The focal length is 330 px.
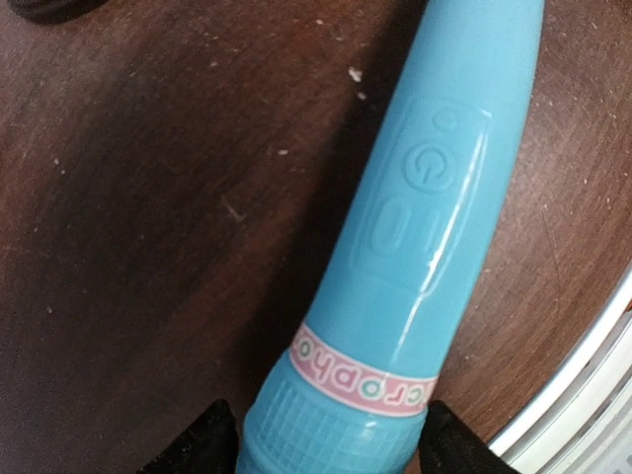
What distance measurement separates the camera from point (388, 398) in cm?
6.2

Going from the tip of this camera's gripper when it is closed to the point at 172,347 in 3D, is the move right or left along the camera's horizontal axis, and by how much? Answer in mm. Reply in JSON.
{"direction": "left", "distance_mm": 53}

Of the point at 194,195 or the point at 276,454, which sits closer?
the point at 276,454

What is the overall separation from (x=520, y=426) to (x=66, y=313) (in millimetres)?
184

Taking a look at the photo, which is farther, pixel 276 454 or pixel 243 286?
pixel 243 286

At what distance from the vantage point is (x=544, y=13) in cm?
8.4

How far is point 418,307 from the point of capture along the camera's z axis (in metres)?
0.062

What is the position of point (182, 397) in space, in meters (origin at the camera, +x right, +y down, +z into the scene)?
(-0.051, 0.054, 0.103)

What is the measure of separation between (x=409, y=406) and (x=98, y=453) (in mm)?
146

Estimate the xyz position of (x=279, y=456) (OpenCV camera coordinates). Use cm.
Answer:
(-1.0, 4.6, 6.3)

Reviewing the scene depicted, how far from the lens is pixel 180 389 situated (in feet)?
0.338

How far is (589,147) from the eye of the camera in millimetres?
90

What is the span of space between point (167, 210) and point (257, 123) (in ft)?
0.126

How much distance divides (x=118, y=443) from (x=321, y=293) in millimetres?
122

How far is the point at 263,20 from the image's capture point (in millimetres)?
87

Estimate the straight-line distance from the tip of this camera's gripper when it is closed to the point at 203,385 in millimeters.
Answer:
44

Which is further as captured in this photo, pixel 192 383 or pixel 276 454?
pixel 192 383

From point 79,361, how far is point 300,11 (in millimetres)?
152

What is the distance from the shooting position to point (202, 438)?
0.069 m

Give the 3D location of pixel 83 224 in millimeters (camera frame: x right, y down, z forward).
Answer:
(-85, -8, 97)

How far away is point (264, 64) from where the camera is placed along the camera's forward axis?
8.9 centimetres

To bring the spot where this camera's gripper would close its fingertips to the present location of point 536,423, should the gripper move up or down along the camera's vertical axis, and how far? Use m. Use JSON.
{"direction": "down", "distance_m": 0.019}

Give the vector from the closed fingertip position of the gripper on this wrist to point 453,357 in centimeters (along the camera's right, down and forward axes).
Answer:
(4.1, -1.6, 0.7)

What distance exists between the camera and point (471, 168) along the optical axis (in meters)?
0.062

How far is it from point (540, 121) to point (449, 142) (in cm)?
5.8
